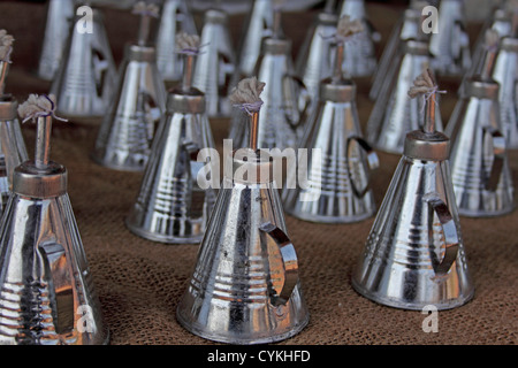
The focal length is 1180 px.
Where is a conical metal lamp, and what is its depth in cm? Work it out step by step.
Pixel: (245, 257)
Edges: (243, 344), (254, 84)
Size in the image = sqrt((254 - 243)**2 + (344 - 84)**2) = 260 px
True size ~ 14.6 cm
Depth = focal length * true size / size in the image = 1180 * 14.6 / 260 = 66.3 cm
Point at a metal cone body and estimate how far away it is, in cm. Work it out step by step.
Pixel: (417, 235)
Edges: (410, 308), (426, 133)
Size in the image = sqrt((426 - 410)**2 + (308 - 133)**2) = 176 px
True size ~ 10.7 cm
Depth = focal length * true size / size in the image = 1180 * 10.7 / 176 = 71.7 cm
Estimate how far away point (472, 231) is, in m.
0.858
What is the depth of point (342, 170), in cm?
84.4
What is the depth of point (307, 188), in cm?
85.4
